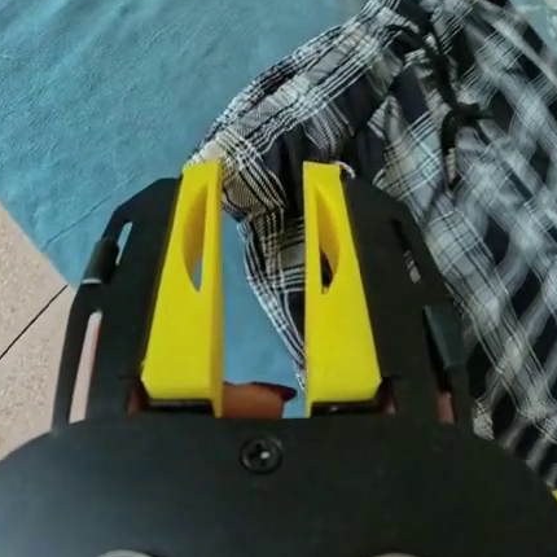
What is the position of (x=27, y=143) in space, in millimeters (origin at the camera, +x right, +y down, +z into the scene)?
(-201, -97, 234)

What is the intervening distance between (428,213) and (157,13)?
0.309 metres

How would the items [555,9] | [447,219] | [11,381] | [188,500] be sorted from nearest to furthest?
[188,500]
[447,219]
[555,9]
[11,381]

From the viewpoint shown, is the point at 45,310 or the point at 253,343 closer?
the point at 253,343

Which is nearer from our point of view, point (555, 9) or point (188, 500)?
point (188, 500)

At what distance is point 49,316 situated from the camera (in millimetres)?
868

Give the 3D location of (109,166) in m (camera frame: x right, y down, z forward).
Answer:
(-0.132, -0.082, 0.255)

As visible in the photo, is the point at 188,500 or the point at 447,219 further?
the point at 447,219

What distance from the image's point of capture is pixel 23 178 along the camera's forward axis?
24.0cm

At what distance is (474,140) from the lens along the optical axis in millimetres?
342

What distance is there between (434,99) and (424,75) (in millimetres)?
26

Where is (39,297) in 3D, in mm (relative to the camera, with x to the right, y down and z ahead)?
(-625, 81, 855)

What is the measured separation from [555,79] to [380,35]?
0.323 metres

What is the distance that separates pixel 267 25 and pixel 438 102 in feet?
0.629

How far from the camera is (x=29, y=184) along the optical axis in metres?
0.242

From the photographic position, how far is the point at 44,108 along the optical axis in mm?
233

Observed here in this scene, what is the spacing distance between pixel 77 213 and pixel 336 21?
0.308m

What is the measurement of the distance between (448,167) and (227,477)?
35.7 cm

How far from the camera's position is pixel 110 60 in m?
0.244

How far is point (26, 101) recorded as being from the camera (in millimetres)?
228

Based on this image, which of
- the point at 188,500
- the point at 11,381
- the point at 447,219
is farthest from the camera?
the point at 11,381

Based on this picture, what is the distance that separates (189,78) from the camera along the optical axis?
26.6 cm

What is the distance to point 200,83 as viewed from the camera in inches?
10.59
